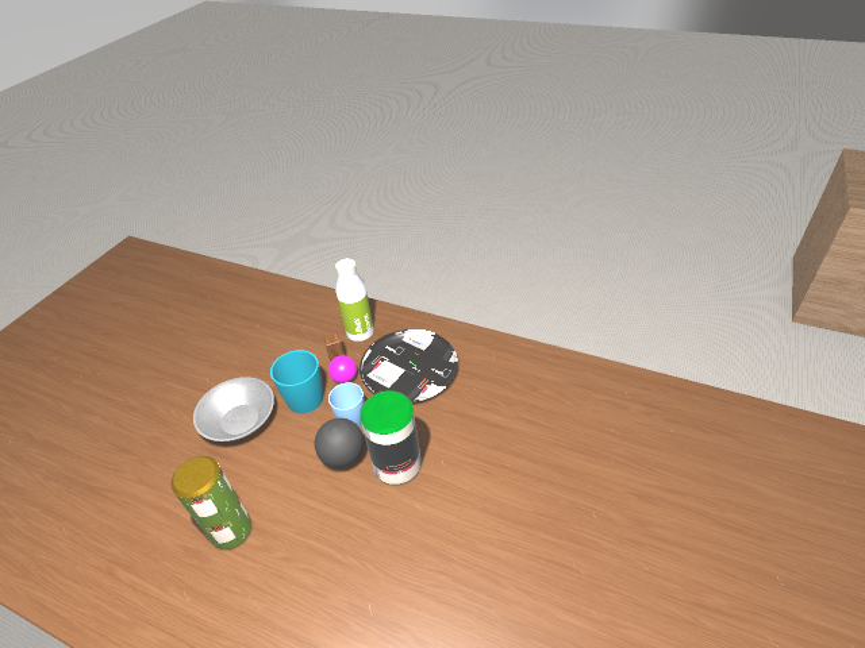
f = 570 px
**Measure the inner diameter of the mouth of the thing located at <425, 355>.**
0.148m

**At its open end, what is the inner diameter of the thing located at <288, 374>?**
0.064m

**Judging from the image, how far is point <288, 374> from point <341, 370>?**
0.080m

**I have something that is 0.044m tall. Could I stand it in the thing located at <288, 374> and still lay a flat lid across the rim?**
yes

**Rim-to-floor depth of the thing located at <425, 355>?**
0.010m

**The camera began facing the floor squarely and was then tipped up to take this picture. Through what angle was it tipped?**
46 degrees

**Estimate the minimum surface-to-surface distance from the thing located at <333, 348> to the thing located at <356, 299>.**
0.036m

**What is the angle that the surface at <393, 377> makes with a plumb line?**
90 degrees

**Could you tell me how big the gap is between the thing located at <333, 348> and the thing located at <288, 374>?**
0.035m

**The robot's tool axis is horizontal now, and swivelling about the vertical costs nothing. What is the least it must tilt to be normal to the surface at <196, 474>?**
90 degrees

